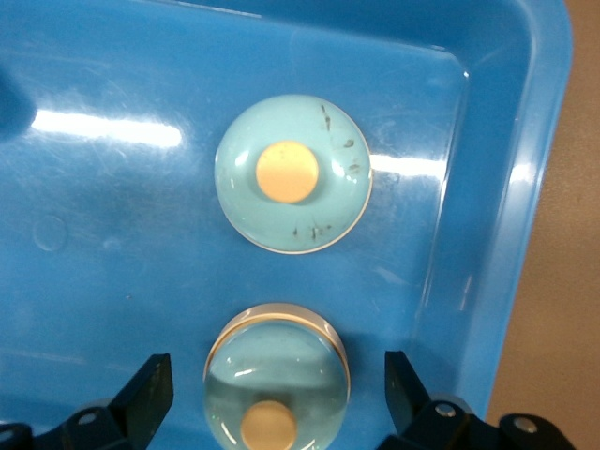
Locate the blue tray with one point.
525,187
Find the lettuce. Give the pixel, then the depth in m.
I'd need a view that shows the lettuce, and this one doesn't.
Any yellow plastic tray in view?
No.
